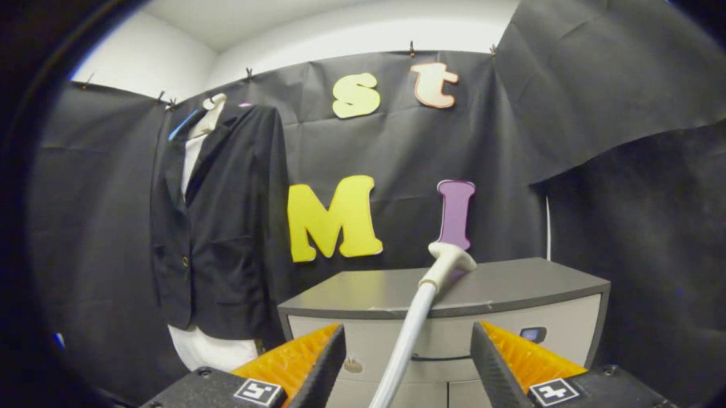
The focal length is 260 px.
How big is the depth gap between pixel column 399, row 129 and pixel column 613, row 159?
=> Around 52.5 centimeters deeper.
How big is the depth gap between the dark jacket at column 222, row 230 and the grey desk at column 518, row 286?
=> Around 13.4 centimeters deeper.
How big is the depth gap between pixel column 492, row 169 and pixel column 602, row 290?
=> Around 61.5 centimeters deeper.
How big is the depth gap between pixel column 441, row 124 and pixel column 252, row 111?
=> Around 31.9 centimeters deeper.
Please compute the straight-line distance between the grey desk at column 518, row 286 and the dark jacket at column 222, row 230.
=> I'd say 56.9 centimeters.
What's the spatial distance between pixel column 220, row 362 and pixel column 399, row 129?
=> Straight line: 98.5 centimeters.
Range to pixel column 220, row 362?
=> Approximately 39.4 centimeters.
